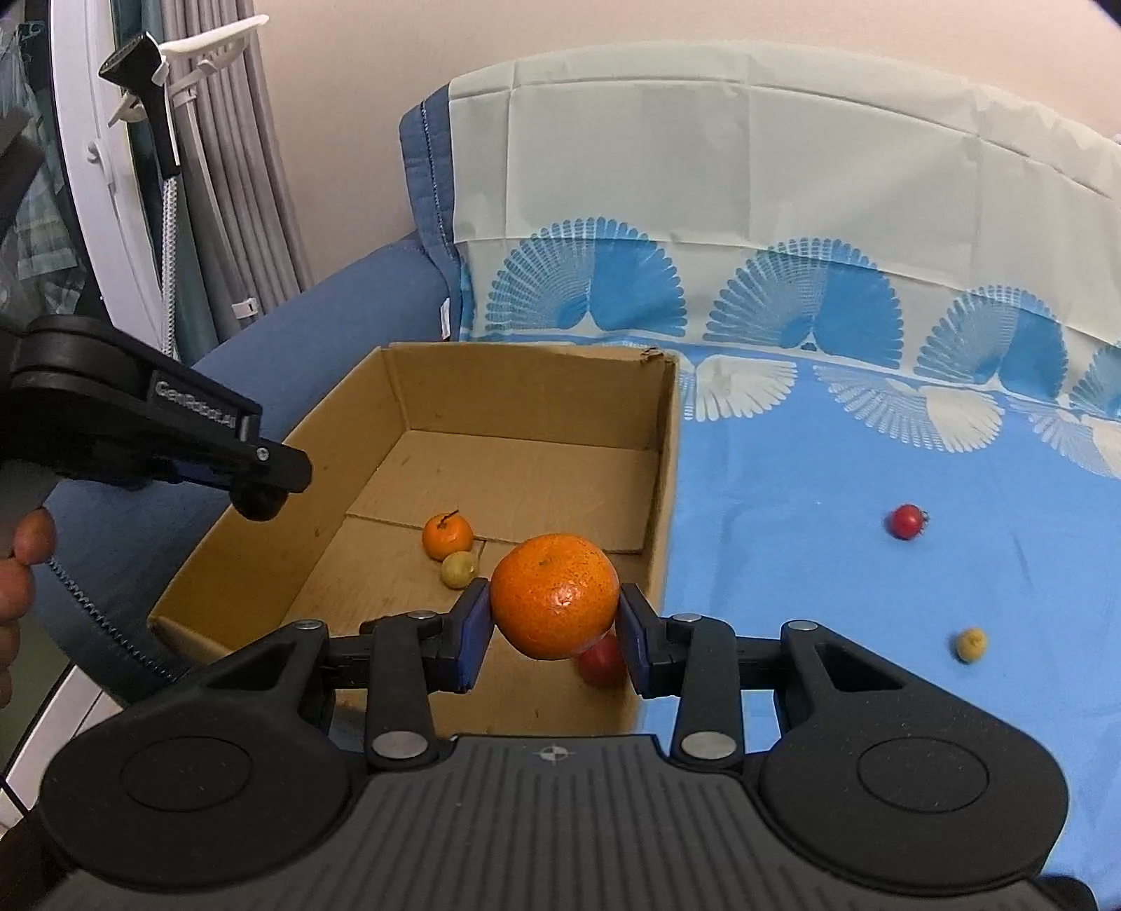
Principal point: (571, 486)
Q1. Where in 3D space is the large tangerine, relative to the camera? Use the camera axes x right, y down, z forward and give the answer in cm.
A1. [-0.1, 3.0, 12.3]

